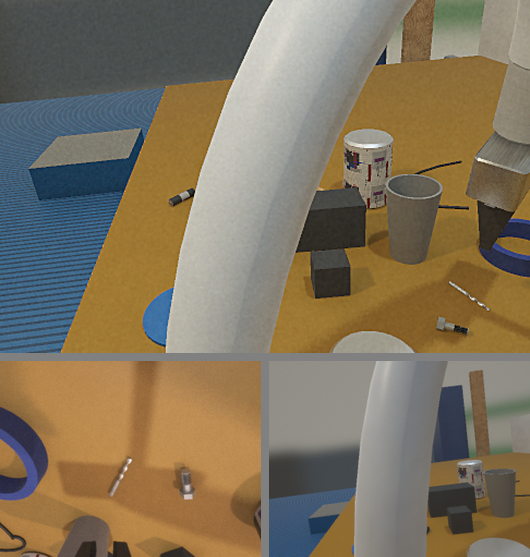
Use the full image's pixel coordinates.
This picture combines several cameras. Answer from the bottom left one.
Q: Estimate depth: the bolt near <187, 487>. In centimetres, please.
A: 19.3 centimetres
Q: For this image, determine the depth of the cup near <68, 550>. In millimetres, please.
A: 210 millimetres
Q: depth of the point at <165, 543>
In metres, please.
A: 0.267 metres
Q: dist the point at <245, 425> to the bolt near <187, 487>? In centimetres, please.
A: 6.7 centimetres
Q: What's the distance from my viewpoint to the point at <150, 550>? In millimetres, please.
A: 282 millimetres
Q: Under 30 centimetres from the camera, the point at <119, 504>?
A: Yes
